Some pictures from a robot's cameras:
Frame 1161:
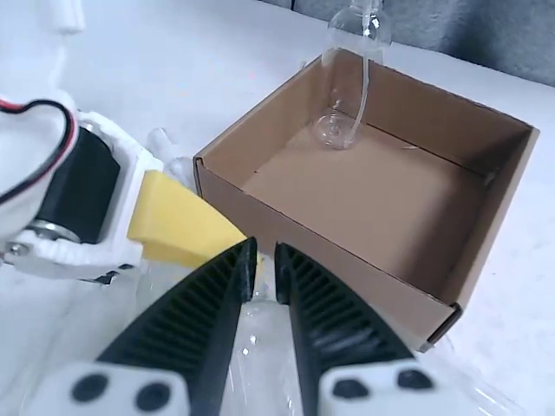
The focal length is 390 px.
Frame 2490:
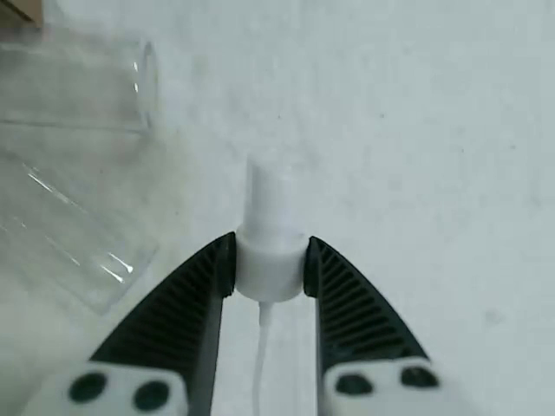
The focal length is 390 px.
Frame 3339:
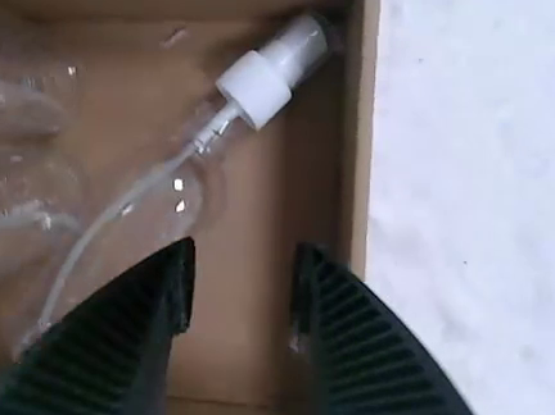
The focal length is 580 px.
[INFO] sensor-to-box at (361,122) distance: 7 inches
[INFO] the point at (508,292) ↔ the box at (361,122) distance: 4 inches
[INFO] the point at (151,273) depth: 5 inches
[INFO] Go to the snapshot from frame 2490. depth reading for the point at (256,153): 8 inches
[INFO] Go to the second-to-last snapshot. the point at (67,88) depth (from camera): 8 inches
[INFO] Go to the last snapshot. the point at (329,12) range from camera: 8 inches
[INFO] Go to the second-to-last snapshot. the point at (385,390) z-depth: 3 inches
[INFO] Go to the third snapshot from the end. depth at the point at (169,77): 15 inches
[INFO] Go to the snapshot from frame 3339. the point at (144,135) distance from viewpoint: 9 inches
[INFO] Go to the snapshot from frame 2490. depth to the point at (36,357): 8 inches
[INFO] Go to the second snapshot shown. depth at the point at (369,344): 4 inches
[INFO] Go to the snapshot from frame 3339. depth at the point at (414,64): 9 inches
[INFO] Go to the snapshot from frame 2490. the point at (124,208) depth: 8 inches
